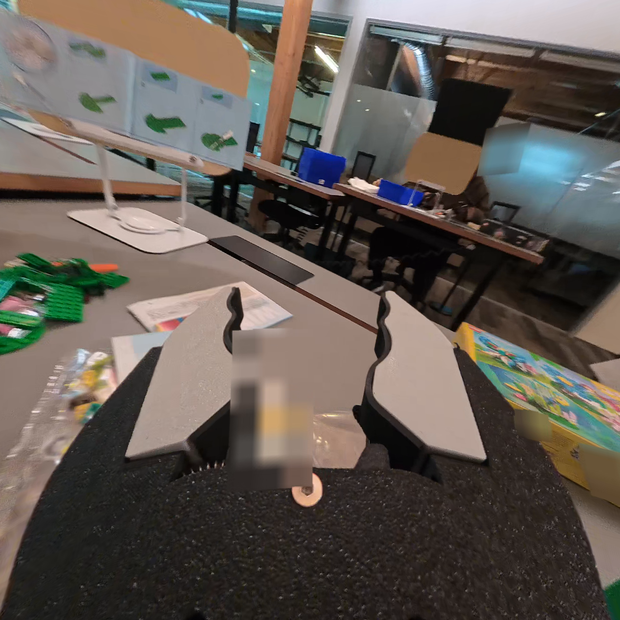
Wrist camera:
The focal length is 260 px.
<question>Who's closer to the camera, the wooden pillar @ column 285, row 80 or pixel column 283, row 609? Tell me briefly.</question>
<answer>That would be pixel column 283, row 609.</answer>
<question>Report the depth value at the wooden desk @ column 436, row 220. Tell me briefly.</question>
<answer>Its depth is about 4.8 feet.</answer>
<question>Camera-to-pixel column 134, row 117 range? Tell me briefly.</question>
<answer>That's 1.5 feet.</answer>
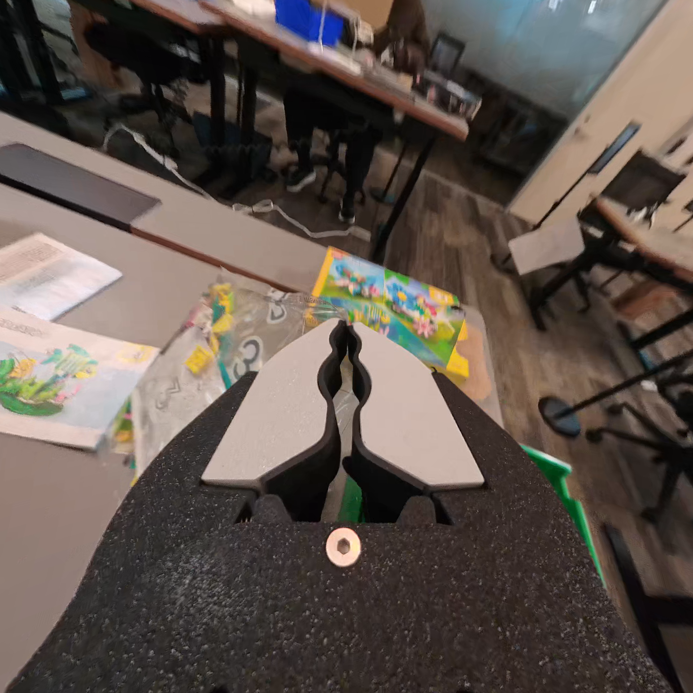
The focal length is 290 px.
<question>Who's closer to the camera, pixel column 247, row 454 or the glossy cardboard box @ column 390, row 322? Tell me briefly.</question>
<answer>That would be pixel column 247, row 454.</answer>
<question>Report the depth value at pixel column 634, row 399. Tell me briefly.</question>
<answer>Its depth is about 6.5 feet.</answer>
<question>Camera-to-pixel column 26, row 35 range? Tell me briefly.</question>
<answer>That's 5.1 feet.</answer>
